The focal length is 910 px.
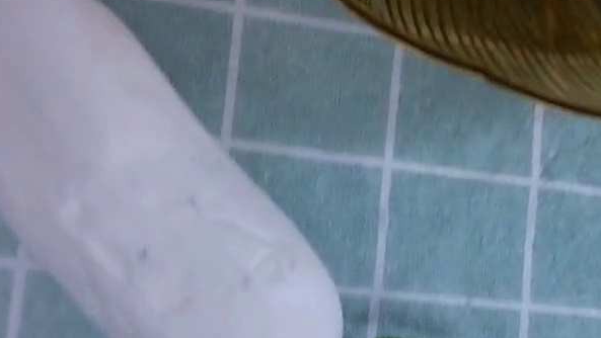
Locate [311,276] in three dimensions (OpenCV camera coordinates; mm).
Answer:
(3, 26, 218)

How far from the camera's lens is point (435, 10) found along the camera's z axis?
0.881 ft

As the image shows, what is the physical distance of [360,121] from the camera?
10.68 inches

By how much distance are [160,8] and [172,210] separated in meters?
0.08

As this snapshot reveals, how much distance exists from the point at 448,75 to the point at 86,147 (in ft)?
0.38

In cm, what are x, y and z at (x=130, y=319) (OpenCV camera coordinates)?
(-3.7, 3.3, 20.9)

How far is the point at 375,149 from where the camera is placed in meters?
0.27

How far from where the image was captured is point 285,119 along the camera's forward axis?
268 millimetres

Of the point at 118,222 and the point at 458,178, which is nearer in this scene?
the point at 118,222

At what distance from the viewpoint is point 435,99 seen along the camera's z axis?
276 millimetres

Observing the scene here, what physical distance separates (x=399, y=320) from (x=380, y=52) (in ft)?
0.26

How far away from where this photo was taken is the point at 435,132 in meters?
0.28

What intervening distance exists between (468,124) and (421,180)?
0.077 ft

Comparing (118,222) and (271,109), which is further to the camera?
(271,109)

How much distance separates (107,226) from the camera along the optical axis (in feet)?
0.68

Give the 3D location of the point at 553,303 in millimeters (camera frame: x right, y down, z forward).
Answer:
(78, 42, 276)

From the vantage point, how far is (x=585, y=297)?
0.28 m

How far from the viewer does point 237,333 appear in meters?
0.21

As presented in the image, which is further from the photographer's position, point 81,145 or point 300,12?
point 300,12

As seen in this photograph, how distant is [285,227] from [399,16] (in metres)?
0.07

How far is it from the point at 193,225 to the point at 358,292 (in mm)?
73
